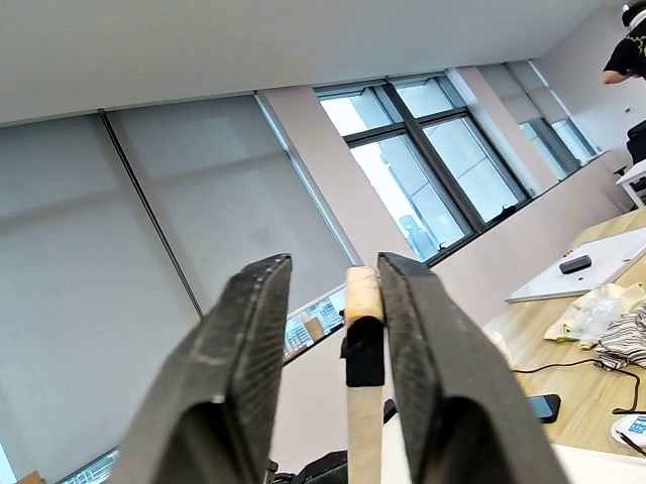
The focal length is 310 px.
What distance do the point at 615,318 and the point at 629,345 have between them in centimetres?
13.0

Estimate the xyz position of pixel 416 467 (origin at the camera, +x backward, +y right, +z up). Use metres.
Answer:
(-0.060, 0.017, -0.043)

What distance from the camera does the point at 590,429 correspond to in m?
0.543

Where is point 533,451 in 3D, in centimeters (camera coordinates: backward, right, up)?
(-4.2, 2.8, -2.8)

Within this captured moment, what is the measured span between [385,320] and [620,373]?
825 millimetres

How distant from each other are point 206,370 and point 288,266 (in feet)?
0.137

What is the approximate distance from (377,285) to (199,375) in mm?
55

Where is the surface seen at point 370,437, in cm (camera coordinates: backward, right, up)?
(-9.7, 1.3, -5.9)

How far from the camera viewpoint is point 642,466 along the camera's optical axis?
0.409m

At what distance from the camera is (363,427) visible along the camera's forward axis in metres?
0.096

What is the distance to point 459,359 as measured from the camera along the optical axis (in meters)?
0.056

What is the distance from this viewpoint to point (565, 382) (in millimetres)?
695

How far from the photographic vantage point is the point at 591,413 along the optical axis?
0.571 meters

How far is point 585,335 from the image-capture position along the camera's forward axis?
31.15 inches

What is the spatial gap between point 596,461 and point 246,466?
25.66 inches

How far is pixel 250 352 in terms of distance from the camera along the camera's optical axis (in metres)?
0.061

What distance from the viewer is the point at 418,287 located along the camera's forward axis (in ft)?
0.231

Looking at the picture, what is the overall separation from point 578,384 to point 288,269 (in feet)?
2.778
